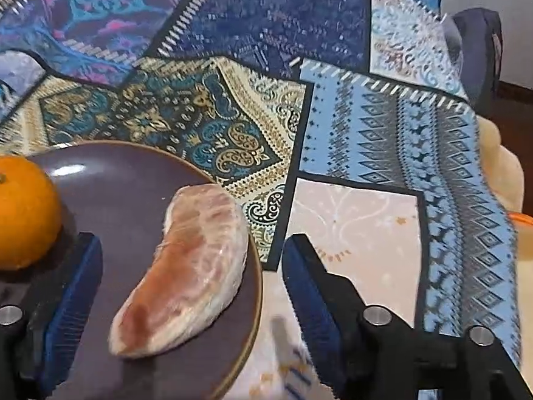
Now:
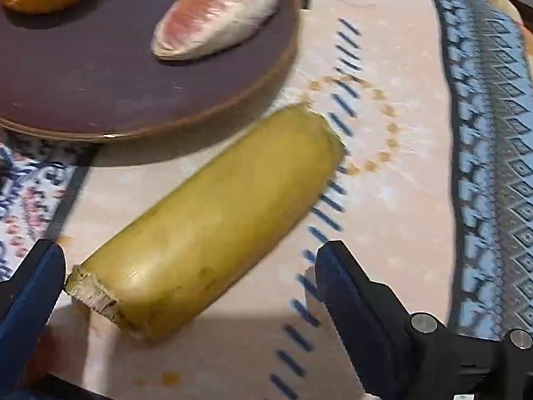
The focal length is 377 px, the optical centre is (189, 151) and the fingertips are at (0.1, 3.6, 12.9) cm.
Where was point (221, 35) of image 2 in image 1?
[174, 341]
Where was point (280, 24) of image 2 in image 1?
[239, 311]
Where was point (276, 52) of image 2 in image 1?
[227, 360]
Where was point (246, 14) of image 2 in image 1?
[199, 319]
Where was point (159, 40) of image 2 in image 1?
[115, 337]
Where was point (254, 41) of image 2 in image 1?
[210, 332]
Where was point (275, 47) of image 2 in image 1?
[227, 352]
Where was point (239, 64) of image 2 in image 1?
[192, 372]
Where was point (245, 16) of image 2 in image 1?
[197, 321]
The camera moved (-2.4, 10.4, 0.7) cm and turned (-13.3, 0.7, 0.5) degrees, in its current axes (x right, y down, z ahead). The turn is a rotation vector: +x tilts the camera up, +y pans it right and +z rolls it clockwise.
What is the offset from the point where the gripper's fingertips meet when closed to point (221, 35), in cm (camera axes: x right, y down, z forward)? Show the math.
Match in image 1: (174, 341)
Lens distortion: too large to triangulate
Depth by eye ≈ 17.0 cm
Right of the camera ≈ 1.5 cm
Down from the camera ≈ -5.4 cm
From the fingertips = (right, down, depth) − fingertips = (1.5, -5.4, 17.0) − (0.1, 3.6, 12.9) = (1.4, -9.0, 4.1) cm
Would closing now pinch that exact spot? no
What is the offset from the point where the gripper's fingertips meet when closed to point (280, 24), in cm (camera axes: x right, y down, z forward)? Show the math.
Match in image 1: (239, 311)
Lens distortion: too large to triangulate
Depth by eye ≈ 17.8 cm
Right of the camera ≈ 4.6 cm
Down from the camera ≈ -6.4 cm
From the fingertips = (right, down, depth) − fingertips = (4.6, -6.4, 17.8) − (0.1, 3.6, 12.9) = (4.5, -10.0, 4.9) cm
Would closing now pinch that exact spot? no
